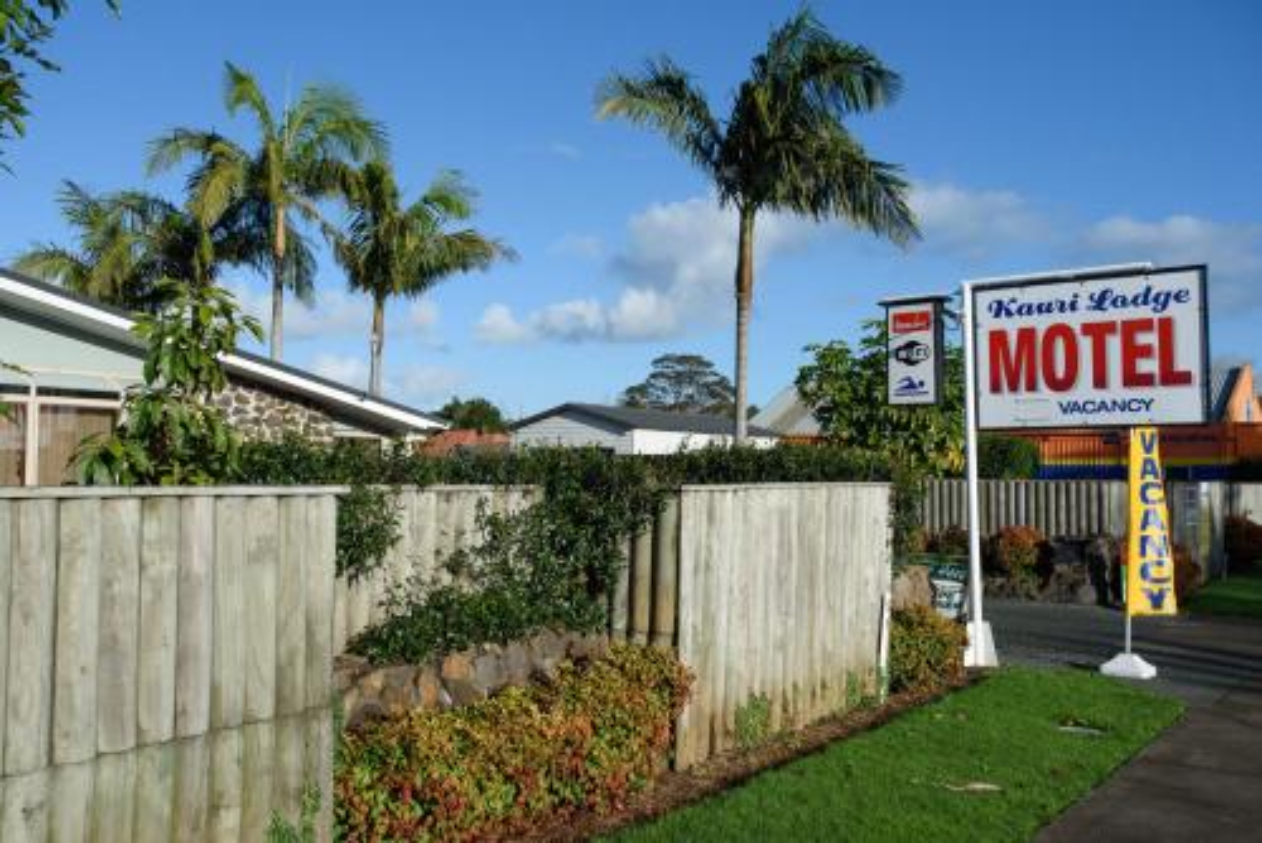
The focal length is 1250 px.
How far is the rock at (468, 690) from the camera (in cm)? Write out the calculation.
Edges: (441, 689), (489, 693)
Actual span ≈ 24.8 cm
Span in pixels = √((489 − 441)² + (693 − 689)²) = 48 px
Distance = focal length × actual span / span in pixels = 1250 × 24.8 / 48 = 645.8 cm
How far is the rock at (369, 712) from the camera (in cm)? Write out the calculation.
Edges: (343, 718), (391, 706)
Actual span ≈ 23.2 cm
Span in pixels = √((391 − 343)² + (718 − 706)²) = 49 px
Distance = focal length × actual span / span in pixels = 1250 × 23.2 / 49 = 591.8 cm
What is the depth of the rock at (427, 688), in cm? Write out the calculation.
Edges: (425, 664), (432, 707)
Actual span ≈ 21.6 cm
Span in pixels = √((432 − 425)² + (707 − 664)²) = 44 px
Distance = focal length × actual span / span in pixels = 1250 × 21.6 / 44 = 613.6 cm
